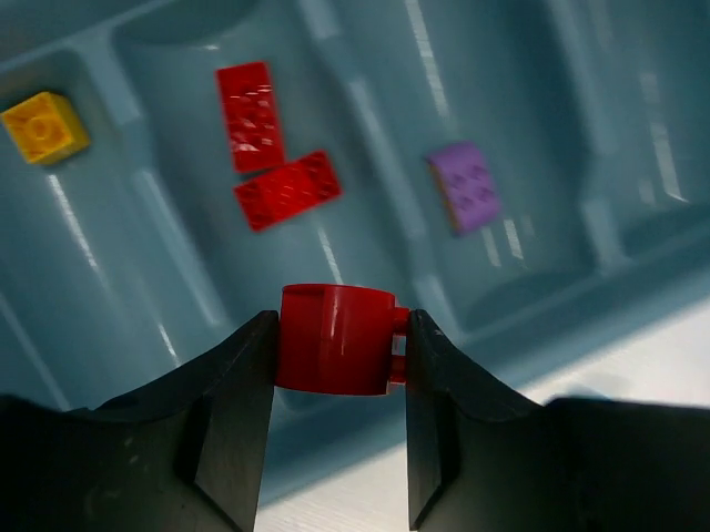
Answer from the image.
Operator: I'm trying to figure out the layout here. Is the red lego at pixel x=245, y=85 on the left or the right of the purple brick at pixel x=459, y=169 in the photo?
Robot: Left.
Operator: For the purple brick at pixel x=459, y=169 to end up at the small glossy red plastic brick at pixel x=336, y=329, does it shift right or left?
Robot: Left.
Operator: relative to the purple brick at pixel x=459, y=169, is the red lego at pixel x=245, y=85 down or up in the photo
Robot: Up.
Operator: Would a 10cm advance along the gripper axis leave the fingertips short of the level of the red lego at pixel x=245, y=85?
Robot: Yes.
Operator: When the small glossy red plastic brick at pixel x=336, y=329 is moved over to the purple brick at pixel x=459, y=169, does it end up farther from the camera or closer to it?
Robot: Farther.
